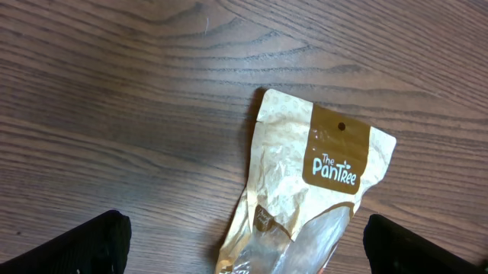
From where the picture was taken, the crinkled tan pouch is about 20.3 cm away.
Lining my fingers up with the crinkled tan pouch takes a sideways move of 6.3 cm right.
